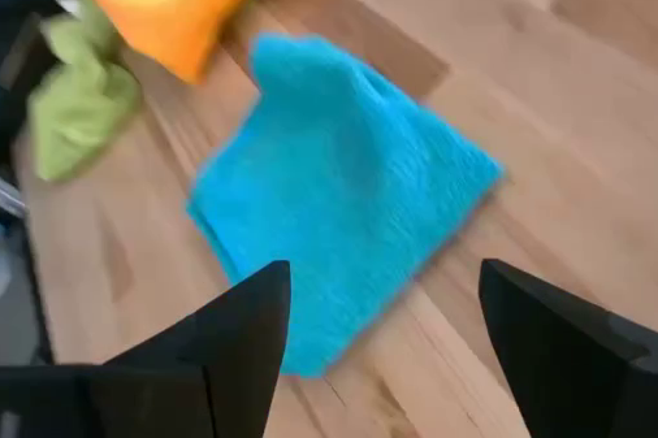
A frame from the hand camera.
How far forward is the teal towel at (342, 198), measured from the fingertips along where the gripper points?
118mm.
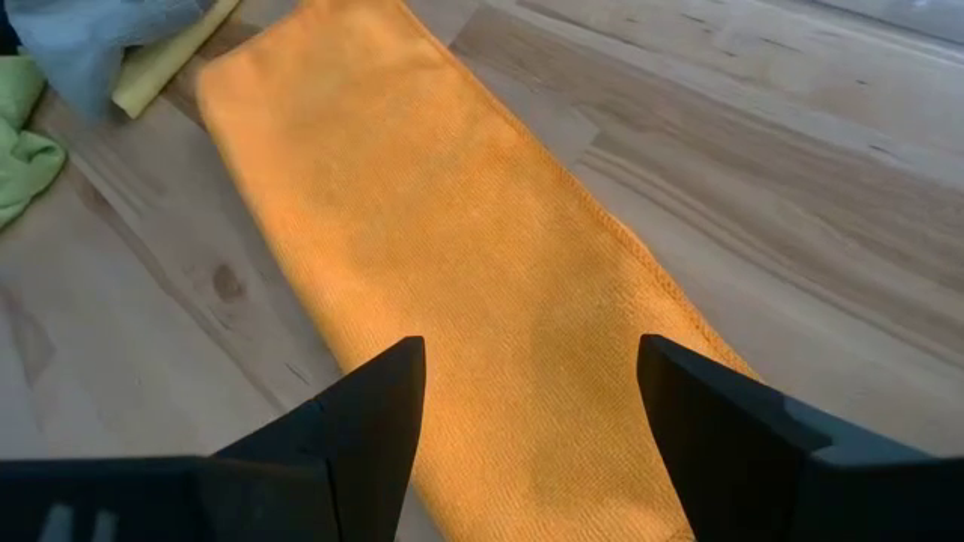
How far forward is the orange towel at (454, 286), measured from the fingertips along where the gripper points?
133mm.
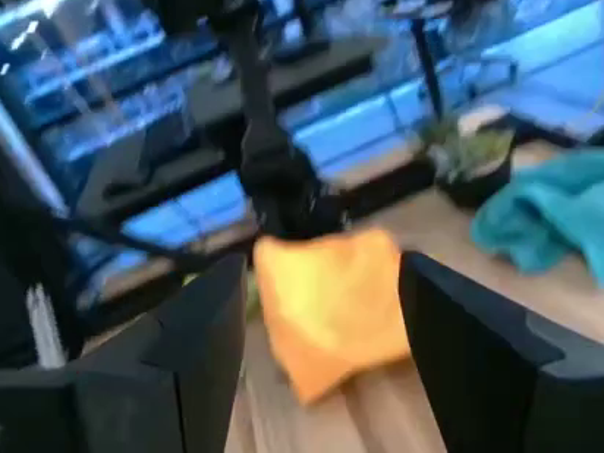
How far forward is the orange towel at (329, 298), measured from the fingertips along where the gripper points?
316mm.
